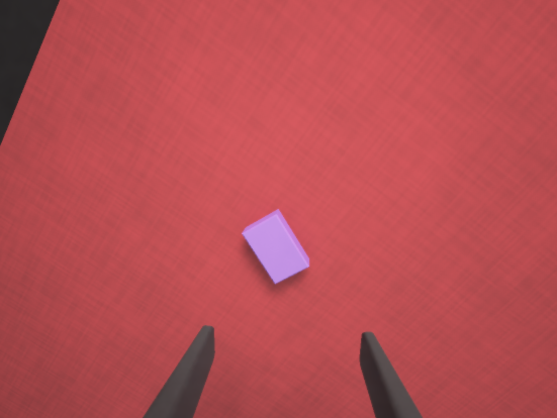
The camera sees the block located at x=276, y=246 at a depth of fifteen centimetres.
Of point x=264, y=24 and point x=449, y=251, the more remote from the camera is point x=449, y=251.
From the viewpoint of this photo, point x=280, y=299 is eighteen centimetres away.
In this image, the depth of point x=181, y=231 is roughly seventeen centimetres.
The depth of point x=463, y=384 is eighteen centimetres.
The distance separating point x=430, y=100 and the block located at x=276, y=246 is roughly eleven centimetres.
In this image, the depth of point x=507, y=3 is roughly thirteen centimetres.
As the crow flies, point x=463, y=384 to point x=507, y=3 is twenty-two centimetres.
